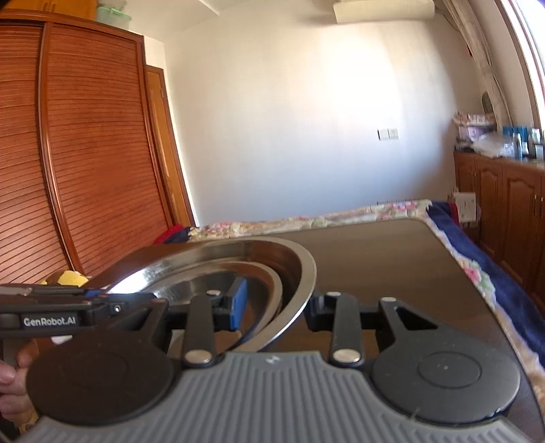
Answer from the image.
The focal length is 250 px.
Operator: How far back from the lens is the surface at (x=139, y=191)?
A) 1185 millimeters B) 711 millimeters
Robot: A
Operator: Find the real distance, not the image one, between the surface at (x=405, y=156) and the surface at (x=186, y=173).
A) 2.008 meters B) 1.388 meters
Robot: A
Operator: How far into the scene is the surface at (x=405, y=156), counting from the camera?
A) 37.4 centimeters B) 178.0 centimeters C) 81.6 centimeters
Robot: B
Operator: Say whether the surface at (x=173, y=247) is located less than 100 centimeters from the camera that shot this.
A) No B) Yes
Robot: B
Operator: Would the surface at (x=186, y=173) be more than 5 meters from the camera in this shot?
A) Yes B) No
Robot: B
